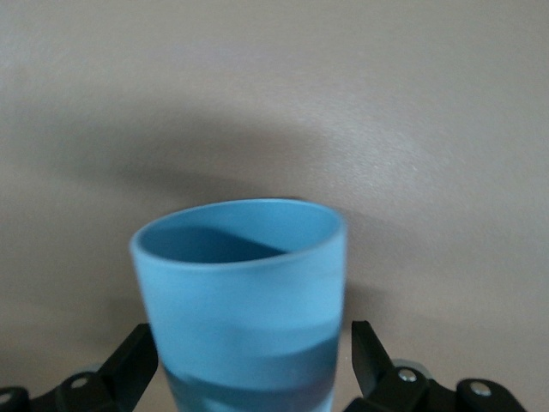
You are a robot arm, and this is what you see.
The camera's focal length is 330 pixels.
Prompt: Find the cup. Give the pixel, then the depth in cm.
Response: (244, 292), 10.1 centimetres

